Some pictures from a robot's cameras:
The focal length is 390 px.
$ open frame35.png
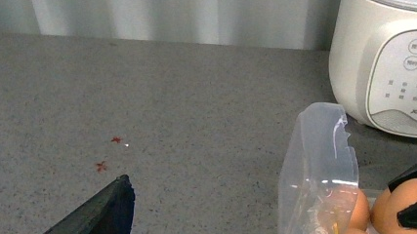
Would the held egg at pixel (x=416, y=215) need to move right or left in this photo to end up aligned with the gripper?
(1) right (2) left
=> 2
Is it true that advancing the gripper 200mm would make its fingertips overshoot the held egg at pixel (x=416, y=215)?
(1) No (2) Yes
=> 2
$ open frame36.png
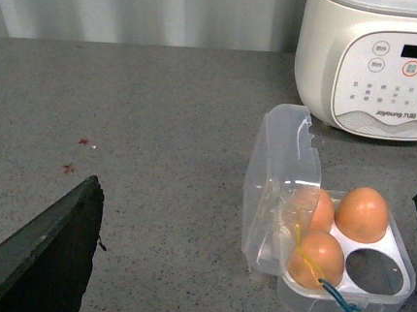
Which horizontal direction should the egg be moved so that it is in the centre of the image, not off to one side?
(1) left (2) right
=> 1
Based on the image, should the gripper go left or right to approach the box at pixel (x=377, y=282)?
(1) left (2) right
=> 2
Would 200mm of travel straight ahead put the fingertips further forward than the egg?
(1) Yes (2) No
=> 1
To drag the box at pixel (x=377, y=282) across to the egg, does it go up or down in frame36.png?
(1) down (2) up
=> 2
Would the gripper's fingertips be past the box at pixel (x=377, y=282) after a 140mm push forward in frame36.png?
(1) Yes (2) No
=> 1
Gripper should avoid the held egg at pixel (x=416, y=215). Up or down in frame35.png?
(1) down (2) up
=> 2
